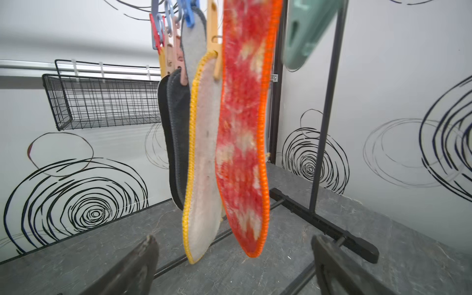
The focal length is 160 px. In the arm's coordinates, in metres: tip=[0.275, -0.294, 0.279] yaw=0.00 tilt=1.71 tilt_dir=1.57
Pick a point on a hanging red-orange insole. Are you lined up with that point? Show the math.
Hanging red-orange insole: pixel (243, 128)
Where the gripper would land if lowered straight down: below the image
Gap right in the image ≈ 0.007 m
Gap up in the image ≈ 0.071 m
Image right, in the arm's axes = (cos(yaw), sin(yaw)) = (cos(0.00), sin(0.00)) = (1.000, 0.000)
Image up, in the arm's axes = (-sin(yaw), cos(yaw)) = (0.000, 1.000)
Move = gap right · image right + gap up · image up = 0.007 · (1.000, 0.000) + 0.071 · (0.000, 1.000) = (0.007, 0.071) m
Target = tip + move = (0.275, -0.294) + (0.007, 0.071) = (0.282, -0.223) m
Distance to move = √(0.007² + 0.071²) = 0.071 m
Lined up (within 0.02 m)? 0.071 ≥ 0.02, so no
